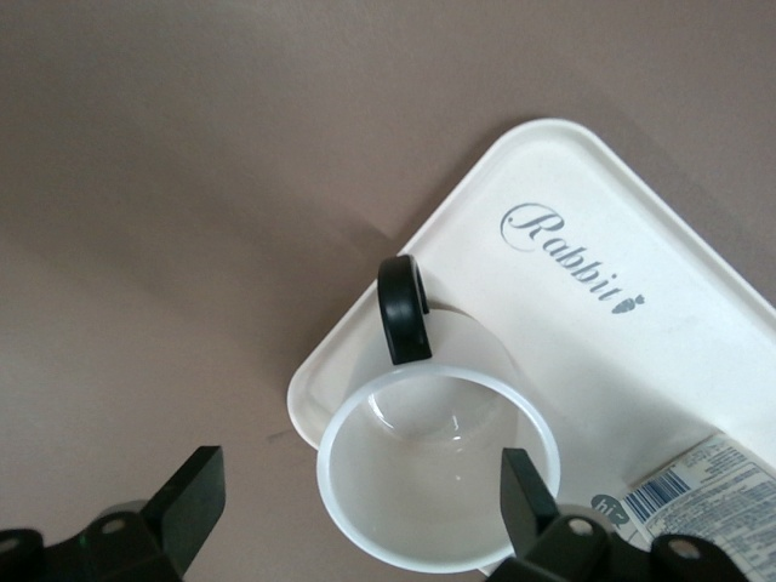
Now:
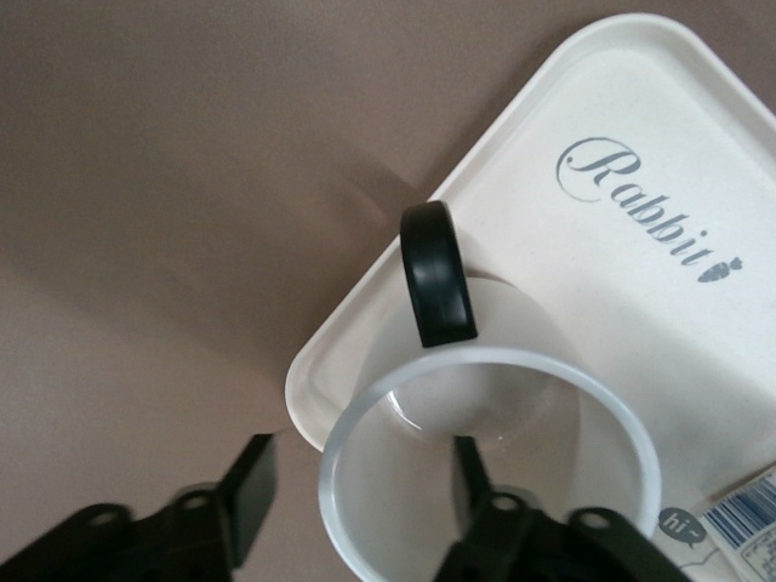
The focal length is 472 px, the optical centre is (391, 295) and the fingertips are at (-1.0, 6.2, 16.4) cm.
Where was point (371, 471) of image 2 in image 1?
[357, 461]
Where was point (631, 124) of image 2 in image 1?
[556, 194]
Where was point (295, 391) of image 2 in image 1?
[295, 399]
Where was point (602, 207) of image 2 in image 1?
[536, 256]
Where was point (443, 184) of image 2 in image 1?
[413, 237]
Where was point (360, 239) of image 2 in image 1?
[349, 277]
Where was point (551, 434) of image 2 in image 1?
[498, 435]
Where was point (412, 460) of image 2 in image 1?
[391, 455]
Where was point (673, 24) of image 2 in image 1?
[581, 128]
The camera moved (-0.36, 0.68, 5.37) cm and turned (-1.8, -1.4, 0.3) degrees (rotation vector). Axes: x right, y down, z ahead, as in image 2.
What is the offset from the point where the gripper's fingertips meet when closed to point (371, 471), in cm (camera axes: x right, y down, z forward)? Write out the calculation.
In image 1: (357, 461)
Lens distortion: small
Corrected for the turn = (357, 461) rotated by (1.8, 1.4, -0.3) degrees = (370, 444)
Disparity in y = 444 - 471 = -27 px
Pixels from centre = 444 - 295 = 149 px
Depth = (focal length · move down - pixels from centre · move ahead) / disparity = (472 · 0.68 - 149 · 5.37) / (-27) = (320.96 - 800.13) / (-27) = -479.17 / (-27) = 17.7 cm
Right of the camera = (x - centre x) · depth / focal length = (371 - 391) · 17.7 / 472 = -0.8 cm
Down from the camera = (y - centre y) · depth / focal length = (471 - 295) · 17.7 / 472 = 6.6 cm
Offset = (right, down, depth) - fingertips = (-0.8, 6.6, 17.7) - (-1.0, 6.2, 16.4) = (0.2, 0.4, 1.3) cm
Between the fingers? maybe
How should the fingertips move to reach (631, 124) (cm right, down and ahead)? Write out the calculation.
In image 1: (556, 194)
Lens distortion: small
Corrected for the turn = (556, 194) rotated by (1.8, 1.4, -0.3) degrees = (570, 176)
Disparity in x = 570 - 631 = -61 px
Pixels from centre = 570 - 391 = 179 px
Depth = (focal length · move right - pixels from centre · move ahead) / disparity = (472 · (-0.36) - 179 · 5.37) / (-61) = (-169.92 - 961.23) / (-61) = -1131.15 / (-61) = 18.5 cm
Right of the camera = (x - centre x) · depth / focal length = (631 - 391) · 18.5 / 472 = 9.4 cm
Down from the camera = (y - centre y) · depth / focal length = (124 - 295) · 18.5 / 472 = -6.7 cm
Offset = (right, down, depth) - fingertips = (9.4, -6.7, 18.5) - (-1.0, 6.2, 16.4) = (10.4, -12.9, 2.1) cm
Between the fingers? no
